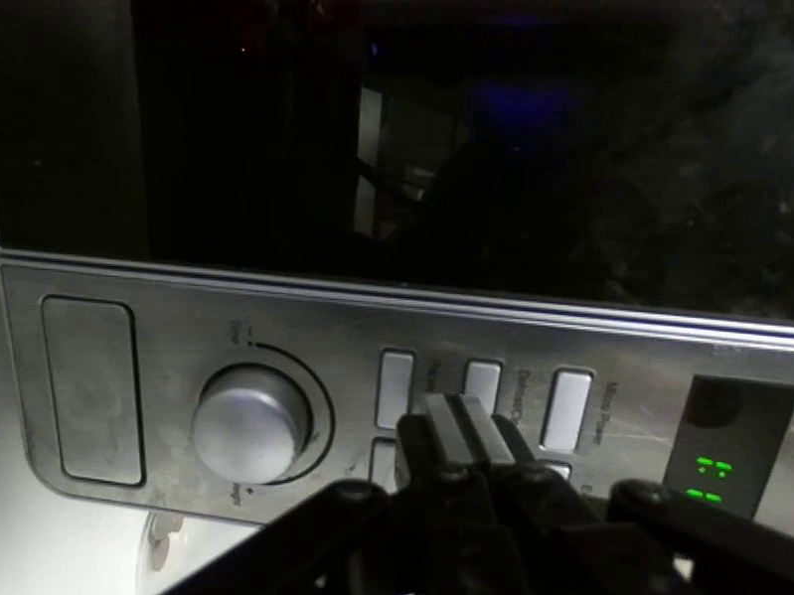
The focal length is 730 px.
gripper opening for the round knob - 0.031 m
estimated depth of the green-lit display - 0.179 m
the round knob camera depth - 0.194 m
